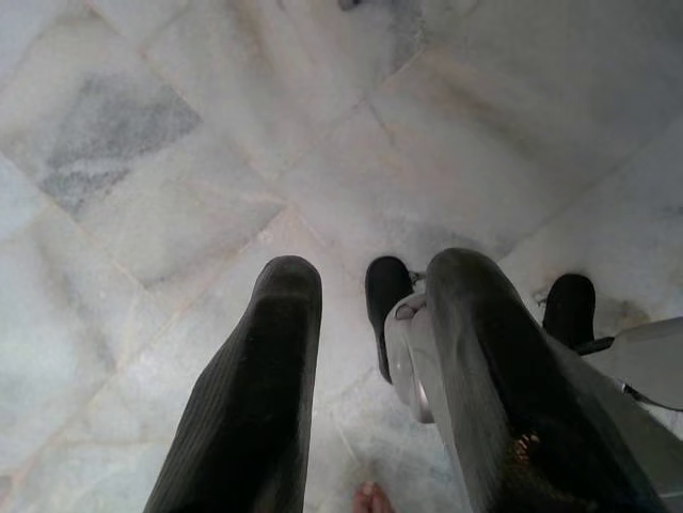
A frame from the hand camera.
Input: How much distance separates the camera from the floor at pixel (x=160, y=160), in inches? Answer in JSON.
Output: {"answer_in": 24.9}
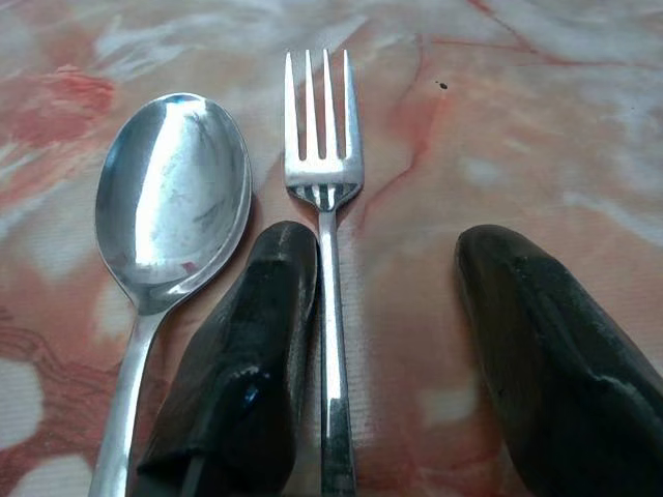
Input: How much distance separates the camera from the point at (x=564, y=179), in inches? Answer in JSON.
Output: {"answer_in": 4.9}
